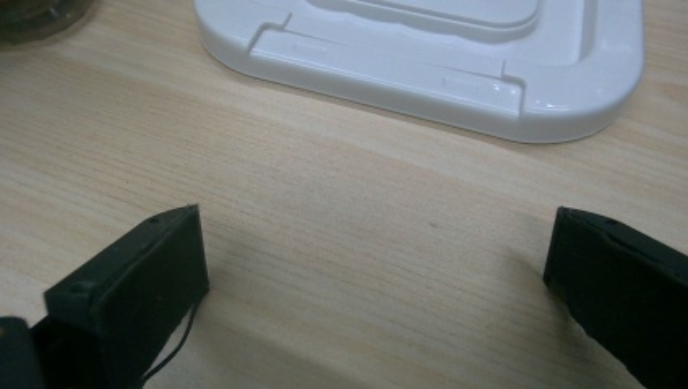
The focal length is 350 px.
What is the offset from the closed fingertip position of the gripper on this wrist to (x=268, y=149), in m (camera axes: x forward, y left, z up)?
(0.003, 0.033, 0.021)

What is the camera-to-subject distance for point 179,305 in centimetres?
7.0

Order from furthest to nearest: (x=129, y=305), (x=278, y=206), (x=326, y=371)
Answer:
1. (x=278, y=206)
2. (x=326, y=371)
3. (x=129, y=305)

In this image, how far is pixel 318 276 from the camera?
0.097 meters

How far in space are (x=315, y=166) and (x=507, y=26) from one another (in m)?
0.087

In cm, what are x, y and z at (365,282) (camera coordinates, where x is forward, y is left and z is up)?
(9.6, -0.6, -2.4)

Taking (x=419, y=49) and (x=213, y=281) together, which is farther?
(x=419, y=49)

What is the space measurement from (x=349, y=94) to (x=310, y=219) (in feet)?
0.155

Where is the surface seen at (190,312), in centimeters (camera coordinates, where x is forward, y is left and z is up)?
(9.1, 4.0, -3.1)

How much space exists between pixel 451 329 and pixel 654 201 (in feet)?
0.251

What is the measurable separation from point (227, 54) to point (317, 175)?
5.9cm

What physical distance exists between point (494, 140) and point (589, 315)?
0.206 feet

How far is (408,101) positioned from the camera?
117 mm

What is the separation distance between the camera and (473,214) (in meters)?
0.105

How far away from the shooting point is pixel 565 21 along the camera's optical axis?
0.135m

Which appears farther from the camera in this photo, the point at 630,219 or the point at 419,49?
the point at 419,49

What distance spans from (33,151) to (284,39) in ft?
0.302

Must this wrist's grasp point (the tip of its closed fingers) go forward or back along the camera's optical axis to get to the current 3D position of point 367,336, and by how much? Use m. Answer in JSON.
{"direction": "back", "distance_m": 0.023}

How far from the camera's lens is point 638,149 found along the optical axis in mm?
116

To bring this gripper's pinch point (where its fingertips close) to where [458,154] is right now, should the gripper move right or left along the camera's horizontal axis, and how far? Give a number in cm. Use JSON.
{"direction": "right", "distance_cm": 2.9}

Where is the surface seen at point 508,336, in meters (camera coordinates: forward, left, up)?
(0.089, -0.042, -0.036)

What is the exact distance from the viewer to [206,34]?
0.131 metres

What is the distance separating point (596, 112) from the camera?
0.110 meters

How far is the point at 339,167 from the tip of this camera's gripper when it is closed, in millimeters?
18

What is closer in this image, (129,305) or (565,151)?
(129,305)

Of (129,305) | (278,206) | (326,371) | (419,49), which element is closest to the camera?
(129,305)

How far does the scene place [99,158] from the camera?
115 mm
